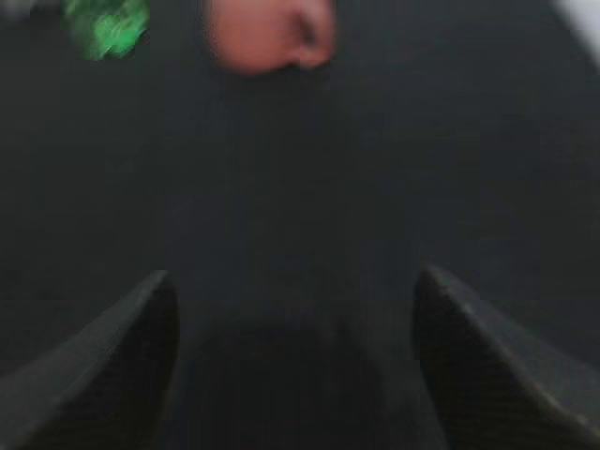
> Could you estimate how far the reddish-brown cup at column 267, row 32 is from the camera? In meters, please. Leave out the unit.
0.301
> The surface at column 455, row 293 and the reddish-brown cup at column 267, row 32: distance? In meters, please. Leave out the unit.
0.246
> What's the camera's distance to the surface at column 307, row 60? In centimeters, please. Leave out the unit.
32.5
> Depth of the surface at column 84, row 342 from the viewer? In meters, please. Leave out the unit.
0.084
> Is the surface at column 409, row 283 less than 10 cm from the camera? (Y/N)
N
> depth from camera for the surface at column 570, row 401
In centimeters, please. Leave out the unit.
6.4
